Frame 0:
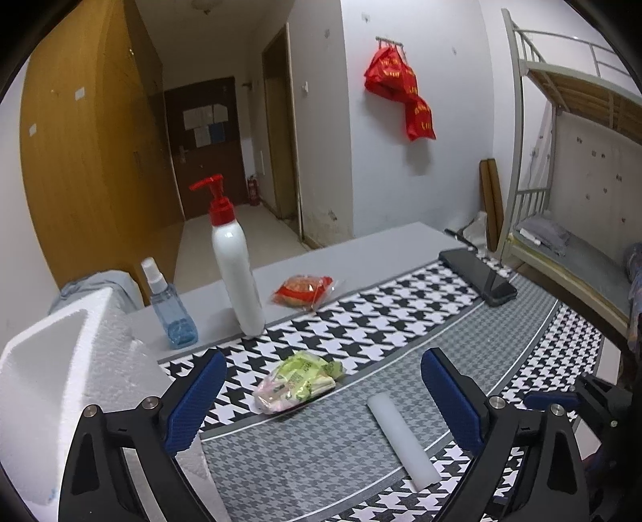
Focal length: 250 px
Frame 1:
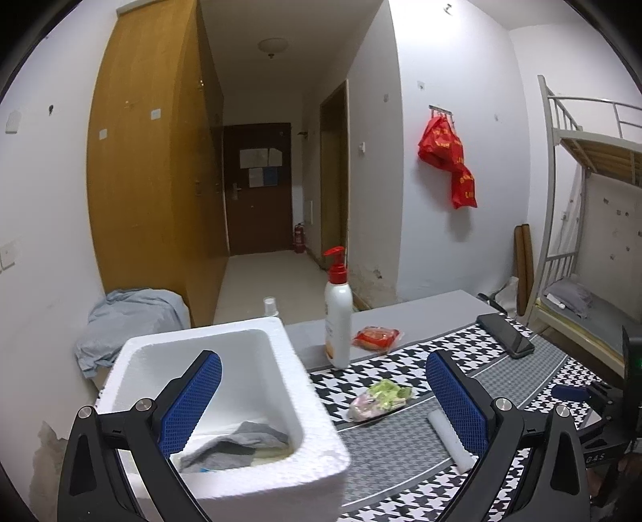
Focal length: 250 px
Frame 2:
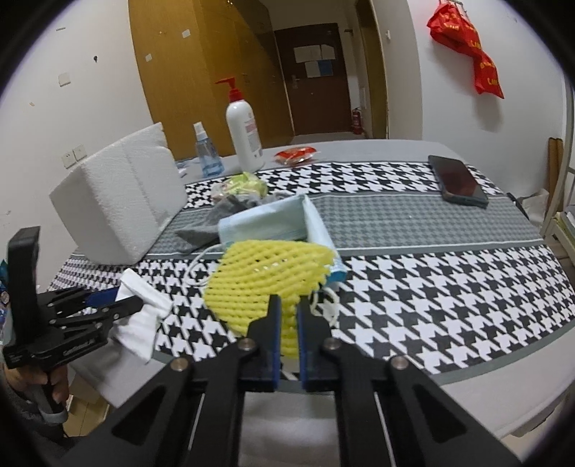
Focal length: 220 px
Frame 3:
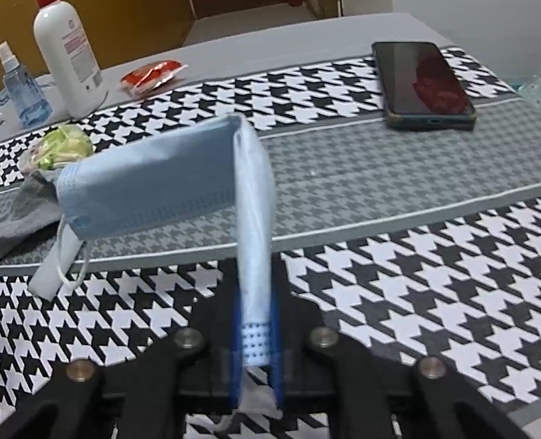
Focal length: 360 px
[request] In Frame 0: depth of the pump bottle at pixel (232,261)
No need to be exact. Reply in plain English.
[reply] About 25 cm from the camera.
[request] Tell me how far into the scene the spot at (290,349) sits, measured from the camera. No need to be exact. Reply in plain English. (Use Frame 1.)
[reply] Its depth is about 20 cm.
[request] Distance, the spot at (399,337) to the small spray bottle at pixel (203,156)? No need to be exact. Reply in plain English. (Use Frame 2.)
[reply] approx 47 cm
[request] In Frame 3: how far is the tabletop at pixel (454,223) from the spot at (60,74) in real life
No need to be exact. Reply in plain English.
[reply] Looks like 41 cm.
